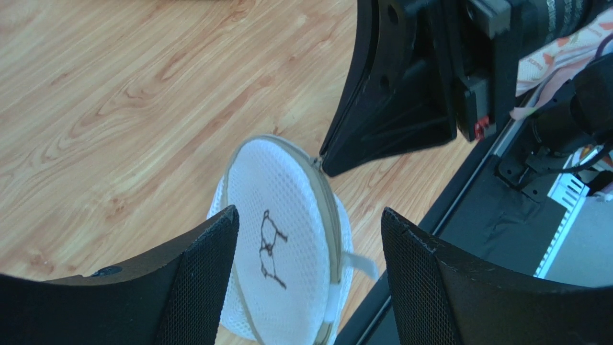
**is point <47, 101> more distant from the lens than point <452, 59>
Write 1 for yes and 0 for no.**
1

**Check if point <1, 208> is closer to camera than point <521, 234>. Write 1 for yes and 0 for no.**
1

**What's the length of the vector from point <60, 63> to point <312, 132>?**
Around 32.2cm.

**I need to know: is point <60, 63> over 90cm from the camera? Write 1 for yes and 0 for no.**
0

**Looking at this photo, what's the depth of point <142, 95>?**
Around 37.9cm.

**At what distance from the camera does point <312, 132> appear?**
Around 39.0cm.

